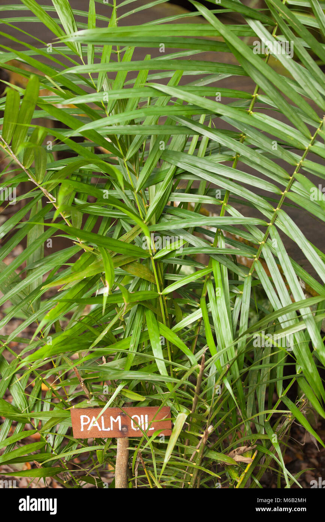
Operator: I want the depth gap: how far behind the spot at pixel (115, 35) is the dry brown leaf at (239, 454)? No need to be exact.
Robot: 1ft.
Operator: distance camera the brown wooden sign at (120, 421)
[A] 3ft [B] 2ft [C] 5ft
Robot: C
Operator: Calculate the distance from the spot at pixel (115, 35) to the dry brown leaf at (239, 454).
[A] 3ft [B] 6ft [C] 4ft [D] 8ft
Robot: C
